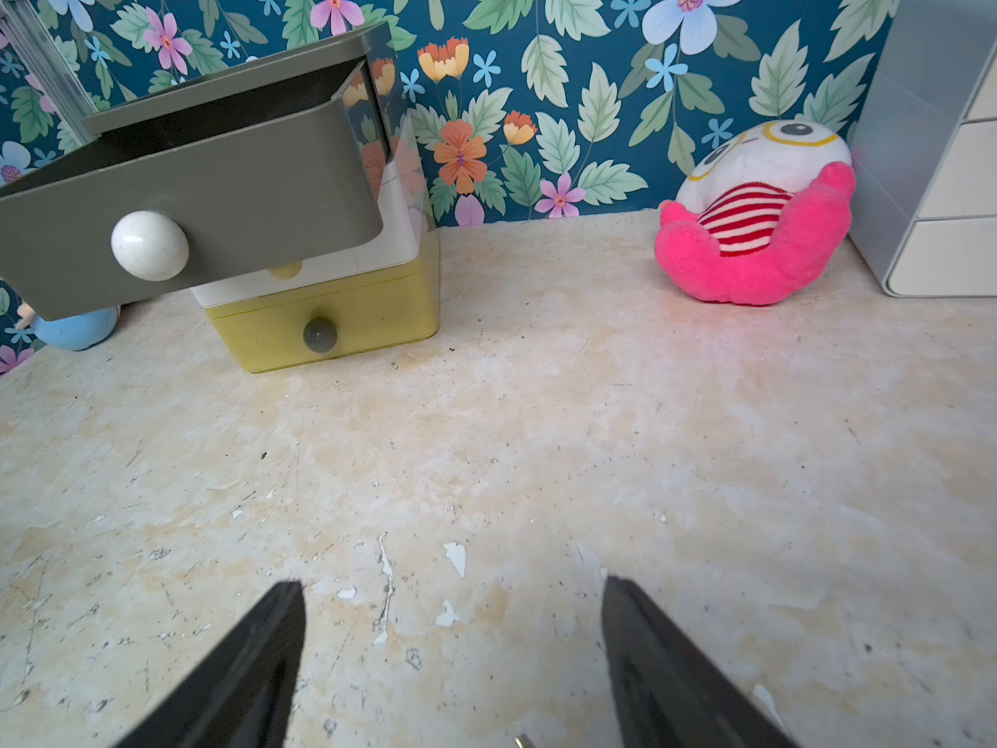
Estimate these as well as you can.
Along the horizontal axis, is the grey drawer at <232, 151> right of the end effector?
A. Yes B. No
B.
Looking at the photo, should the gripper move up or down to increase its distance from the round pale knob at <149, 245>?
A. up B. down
B.
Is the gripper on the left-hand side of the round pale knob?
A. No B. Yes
A.
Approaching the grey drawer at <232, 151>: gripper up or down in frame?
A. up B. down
A.
